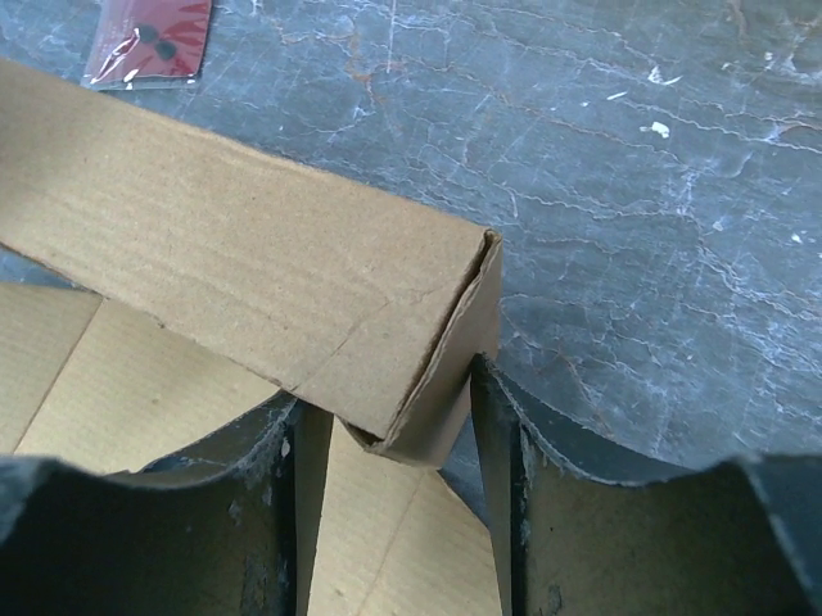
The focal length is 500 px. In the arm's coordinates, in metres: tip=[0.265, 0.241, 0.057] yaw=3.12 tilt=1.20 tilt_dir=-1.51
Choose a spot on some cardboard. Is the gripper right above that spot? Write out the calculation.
Cardboard: pixel (352, 294)
Where the gripper would land: (401, 370)
Error right in the picture ≈ -0.001 m
Error up in the picture ≈ 0.007 m
Picture right, in the arm's axes = (cos(yaw), sin(yaw)) = (cos(3.12), sin(3.12)) = (-1.000, 0.022)
Picture up, in the arm's axes = (-sin(yaw), cos(yaw)) = (-0.022, -1.000)
Move = error right × picture right + error up × picture up = -0.001 × (-1.000, 0.022) + 0.007 × (-0.022, -1.000) = (0.001, -0.007) m
New position = tip + move = (0.265, 0.241) + (0.001, -0.007) = (0.266, 0.234) m
Distance to move = √(0.001² + (-0.007)²) = 0.007 m
Lined up (within 0.02 m)? 0.007 < 0.02, so yes
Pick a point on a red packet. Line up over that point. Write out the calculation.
Red packet: pixel (149, 41)
Where the gripper would land: (401, 370)
Error right in the picture ≈ -0.146 m
Error up in the picture ≈ 0.193 m
Picture right, in the arm's axes = (cos(yaw), sin(yaw)) = (cos(3.12), sin(3.12)) = (-1.000, 0.022)
Picture up, in the arm's axes = (-sin(yaw), cos(yaw)) = (-0.022, -1.000)
Move = error right × picture right + error up × picture up = -0.146 × (-1.000, 0.022) + 0.193 × (-0.022, -1.000) = (0.142, -0.196) m
New position = tip + move = (0.265, 0.241) + (0.142, -0.196) = (0.407, 0.045) m
Distance to move = √(0.142² + (-0.196)²) = 0.242 m
Lined up before the move (within 0.02 m)? 0.242 ≥ 0.02, so no
